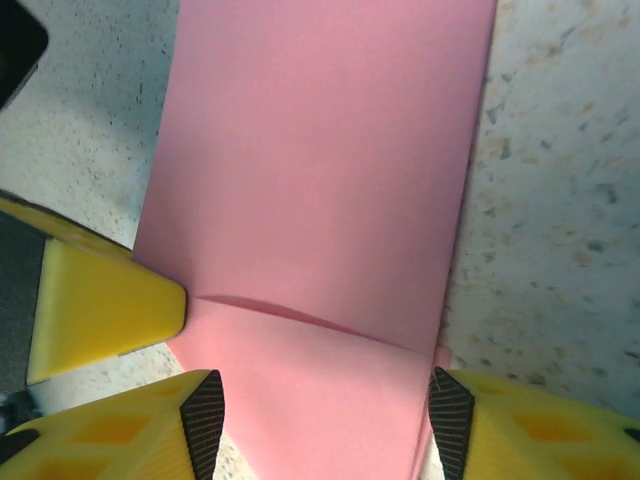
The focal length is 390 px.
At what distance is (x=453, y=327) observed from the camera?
0.324 ft

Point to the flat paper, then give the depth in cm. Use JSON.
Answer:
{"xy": [320, 150], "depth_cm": 11.9}

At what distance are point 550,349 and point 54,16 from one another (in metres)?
0.364

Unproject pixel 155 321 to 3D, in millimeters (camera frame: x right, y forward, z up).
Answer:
(-49, 115, -23)

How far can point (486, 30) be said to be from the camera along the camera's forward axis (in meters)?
0.089

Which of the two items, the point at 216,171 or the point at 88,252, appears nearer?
the point at 88,252

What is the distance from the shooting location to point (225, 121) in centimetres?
13.3

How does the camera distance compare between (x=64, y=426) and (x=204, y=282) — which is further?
(x=204, y=282)

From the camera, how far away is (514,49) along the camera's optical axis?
0.281 ft

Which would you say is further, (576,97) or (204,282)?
(204,282)

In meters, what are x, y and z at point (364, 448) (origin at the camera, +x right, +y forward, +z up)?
(0.012, 0.113, -0.059)

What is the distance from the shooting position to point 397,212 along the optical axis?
0.106 meters

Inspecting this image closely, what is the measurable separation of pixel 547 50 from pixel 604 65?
1.1 centimetres

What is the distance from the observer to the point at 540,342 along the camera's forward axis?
0.086m

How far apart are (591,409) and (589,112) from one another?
0.186 ft

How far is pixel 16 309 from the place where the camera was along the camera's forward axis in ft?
0.304

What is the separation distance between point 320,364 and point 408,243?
45mm

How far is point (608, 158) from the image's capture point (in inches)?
2.99
